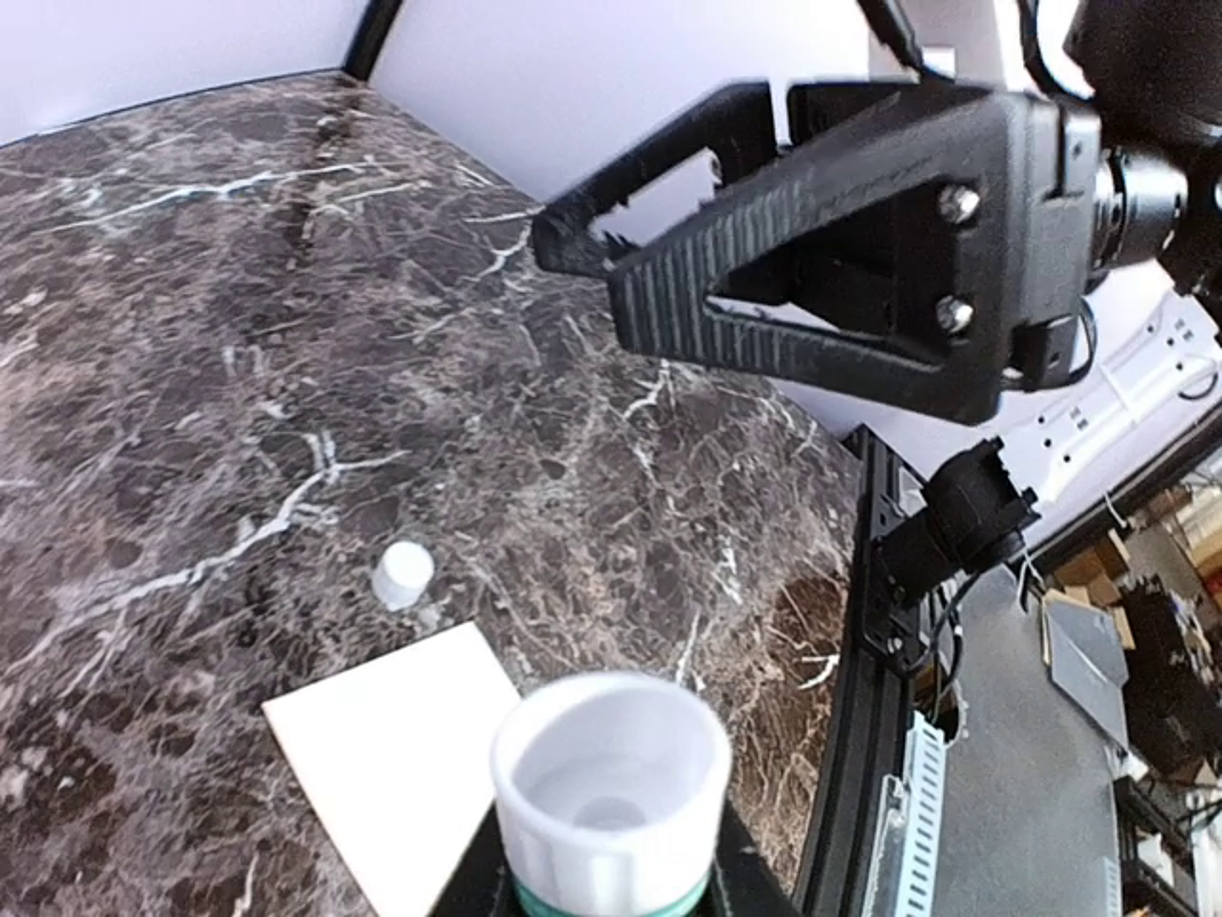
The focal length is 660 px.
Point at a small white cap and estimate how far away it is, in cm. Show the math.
Position in the image: (405, 568)
Edges: (381, 561), (424, 590)
Span in the image = √((424 - 381)² + (590 - 561)²) = 52 px
Physical span ≈ 2.3 cm
Depth = focal length · physical span / span in the image = 660 · 2.3 / 52 = 29.2 cm
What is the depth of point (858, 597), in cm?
47.8
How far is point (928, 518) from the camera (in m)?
0.47
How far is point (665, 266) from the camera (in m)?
0.10
